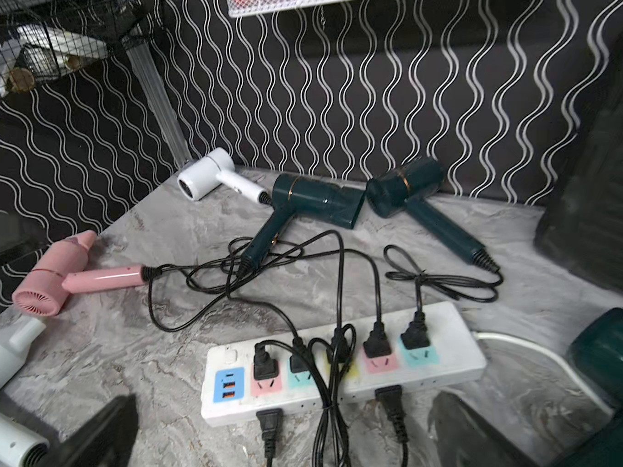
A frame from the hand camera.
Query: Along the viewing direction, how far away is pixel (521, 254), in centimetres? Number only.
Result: 45.4
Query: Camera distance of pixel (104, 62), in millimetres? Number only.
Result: 643
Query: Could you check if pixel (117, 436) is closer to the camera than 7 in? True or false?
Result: True.
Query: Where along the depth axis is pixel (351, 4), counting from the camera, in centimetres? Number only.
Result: 49.7
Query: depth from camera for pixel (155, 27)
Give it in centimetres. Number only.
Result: 66.3
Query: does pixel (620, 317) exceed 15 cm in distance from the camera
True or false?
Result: True.
